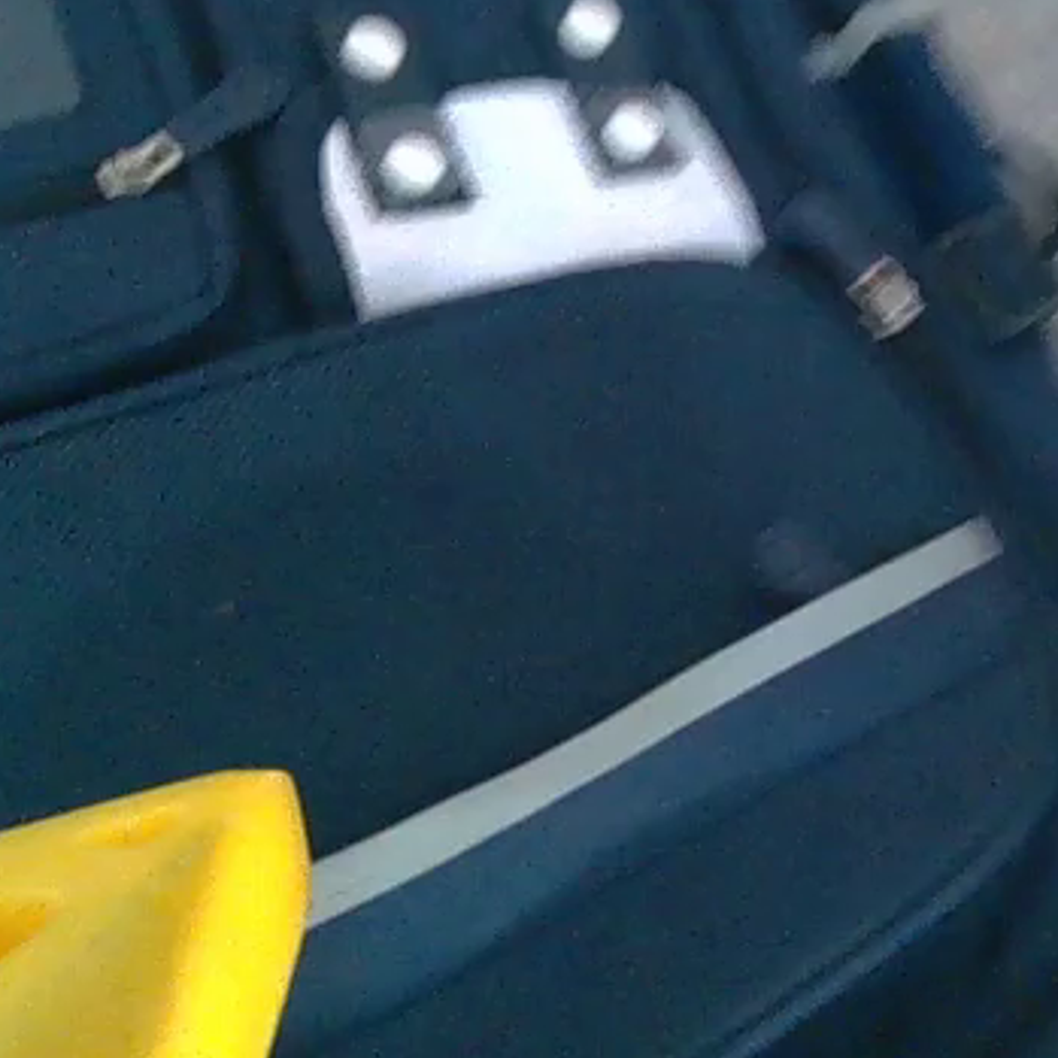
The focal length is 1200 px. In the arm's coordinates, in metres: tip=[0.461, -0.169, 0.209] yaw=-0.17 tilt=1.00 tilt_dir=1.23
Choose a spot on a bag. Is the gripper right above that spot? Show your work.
Bag: at (513, 535)
Spot straight below the gripper: (544, 959)
Gap right in the image: about -0.011 m
Gap up in the image: about 0.075 m
Image right, in the arm's axes = (cos(yaw), sin(yaw)) = (cos(-0.17), sin(-0.17)) = (0.986, -0.169)
Image up, in the arm's axes = (-sin(yaw), cos(yaw)) = (0.169, 0.986)
Move = gap right * image right + gap up * image up = -0.011 * (0.986, -0.169) + 0.075 * (0.169, 0.986) = (0.002, 0.076) m
Target = tip + move = (0.461, -0.169) + (0.002, 0.076) = (0.463, -0.093) m
Length of the move = sqrt(0.002^2 + 0.076^2) = 0.076 m
Lined up (within 0.02 m)? 0.076 >= 0.02, so no
